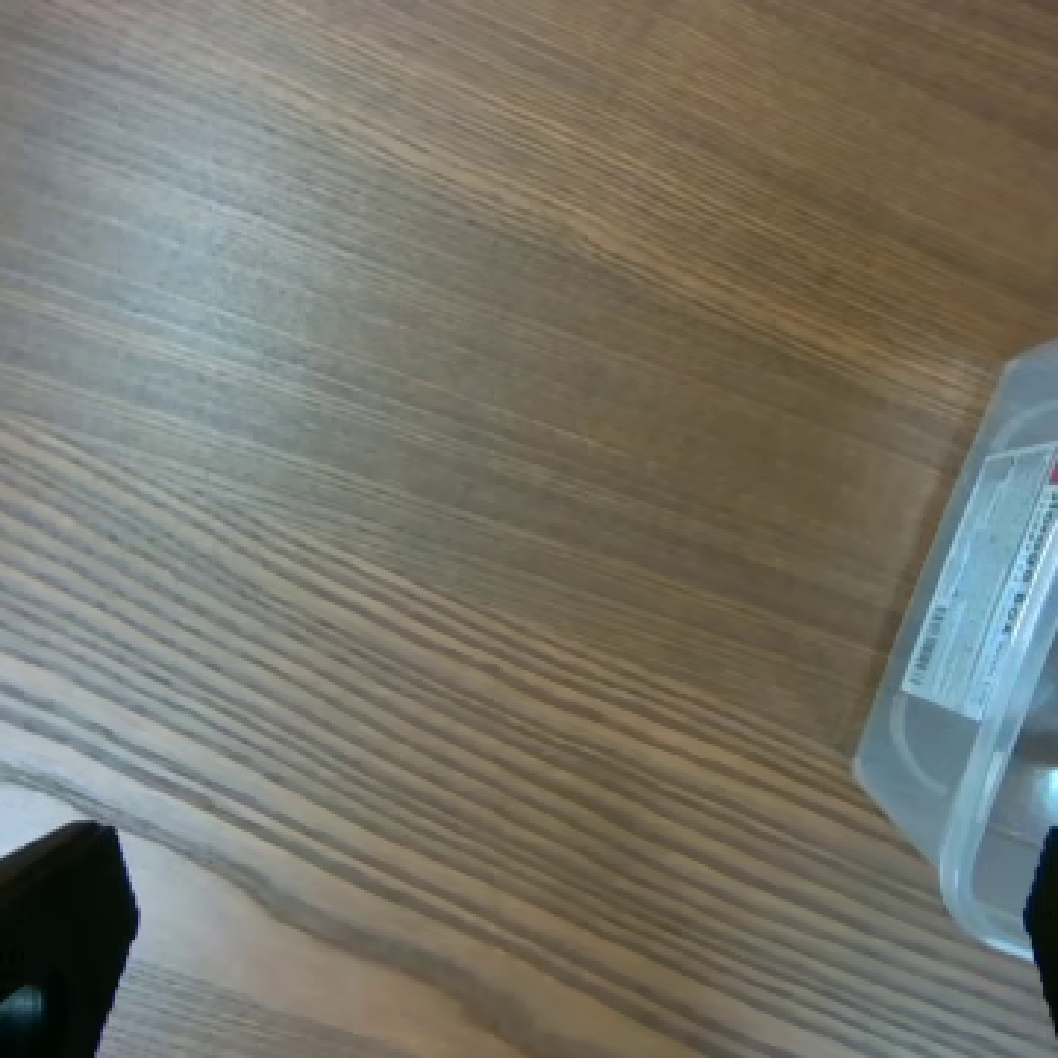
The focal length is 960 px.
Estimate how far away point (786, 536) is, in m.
0.324
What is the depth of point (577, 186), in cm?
31.4
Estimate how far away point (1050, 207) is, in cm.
32.8
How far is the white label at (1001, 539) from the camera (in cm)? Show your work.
Physical span ≈ 7.7 cm
Opposite edges: (941, 703), (1036, 447)
Apparent span = √((1036 - 941)² + (703 - 447)²) = 273 px
Depth = focal length × physical span / apparent span = 960 × 7.7 / 273 = 27.1 cm
